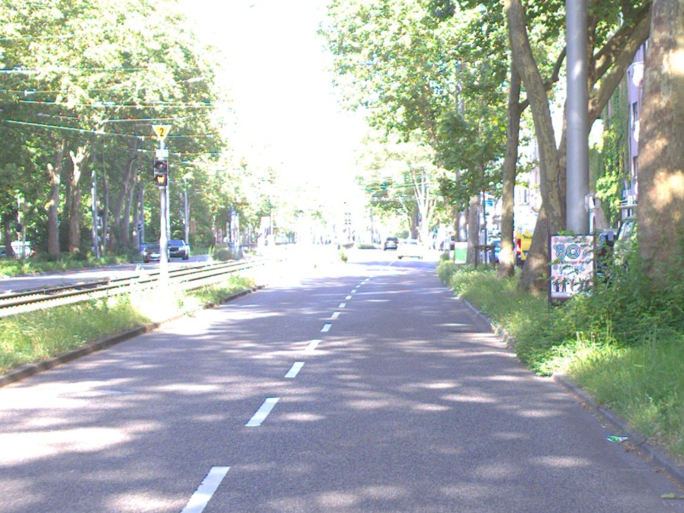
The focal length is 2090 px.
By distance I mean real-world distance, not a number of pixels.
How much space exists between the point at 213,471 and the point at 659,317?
9.80 meters

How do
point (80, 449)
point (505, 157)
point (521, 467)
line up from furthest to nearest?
point (505, 157), point (80, 449), point (521, 467)

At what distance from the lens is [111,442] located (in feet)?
51.9

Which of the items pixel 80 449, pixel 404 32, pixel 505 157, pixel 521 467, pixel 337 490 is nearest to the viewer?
pixel 337 490

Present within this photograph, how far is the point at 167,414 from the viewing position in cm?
1828

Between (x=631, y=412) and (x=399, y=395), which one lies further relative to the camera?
(x=399, y=395)

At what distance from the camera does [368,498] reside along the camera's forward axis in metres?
12.3

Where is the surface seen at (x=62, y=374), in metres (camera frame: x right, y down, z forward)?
(-3.15, 1.32, 23.68)

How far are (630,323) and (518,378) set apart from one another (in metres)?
1.43

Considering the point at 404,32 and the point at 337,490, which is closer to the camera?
the point at 337,490

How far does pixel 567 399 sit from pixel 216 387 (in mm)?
3952

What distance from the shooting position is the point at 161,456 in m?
14.7

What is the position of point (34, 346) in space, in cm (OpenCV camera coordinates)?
(-373, 109, 2548)

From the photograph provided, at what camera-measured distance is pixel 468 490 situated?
12706 millimetres

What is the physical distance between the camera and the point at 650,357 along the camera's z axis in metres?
19.6

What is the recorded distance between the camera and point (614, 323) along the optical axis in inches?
890

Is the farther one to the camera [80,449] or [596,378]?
[596,378]

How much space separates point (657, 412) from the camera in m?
15.6

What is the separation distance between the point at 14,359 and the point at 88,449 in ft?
24.2

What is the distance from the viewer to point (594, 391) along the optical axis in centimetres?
1975

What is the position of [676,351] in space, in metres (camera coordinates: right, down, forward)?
(3.28, 0.92, 20.39)

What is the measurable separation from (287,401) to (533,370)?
17.8ft

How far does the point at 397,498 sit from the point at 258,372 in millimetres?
11626
